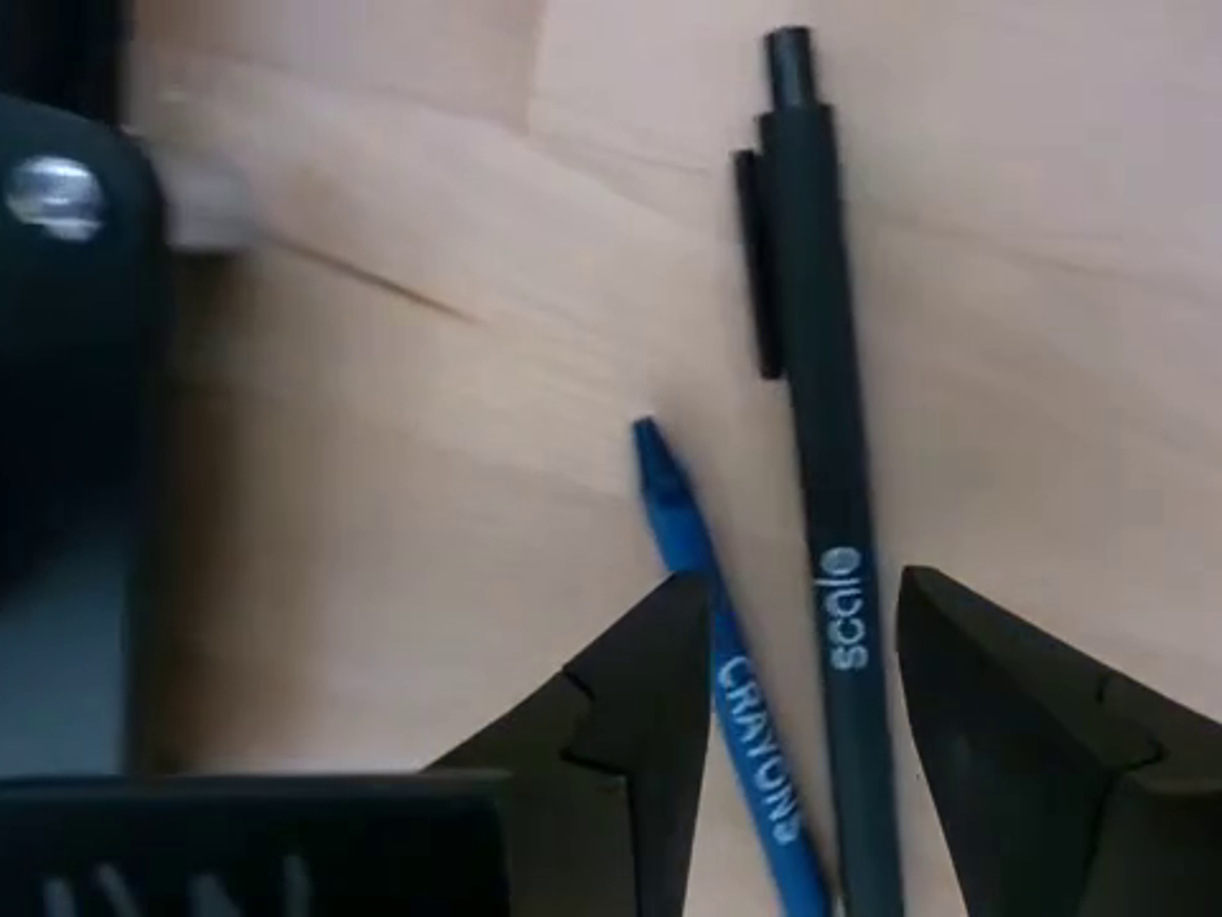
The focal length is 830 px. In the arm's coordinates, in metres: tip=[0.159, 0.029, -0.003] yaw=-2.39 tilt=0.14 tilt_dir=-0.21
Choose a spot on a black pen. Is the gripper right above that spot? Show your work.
Black pen: at (821, 459)
Spot straight below the gripper: (798, 587)
Error right in the picture ≈ 0.002 m
Error up in the picture ≈ 0.018 m
Picture right, in the arm's axes = (cos(yaw), sin(yaw)) = (cos(-2.39), sin(-2.39)) = (-0.731, -0.683)
Picture up, in the arm's axes = (-sin(yaw), cos(yaw)) = (0.683, -0.731)
Move = error right * picture right + error up * picture up = 0.002 * (-0.731, -0.683) + 0.018 * (0.683, -0.731) = (0.011, -0.015) m
Goal = tip + move = (0.159, 0.029) + (0.011, -0.015) = (0.170, 0.014) m
Length of the move = sqrt(0.011^2 + (-0.015)^2) = 0.019 m
Lined up (within 0.02 m)? 0.019 < 0.02, so yes
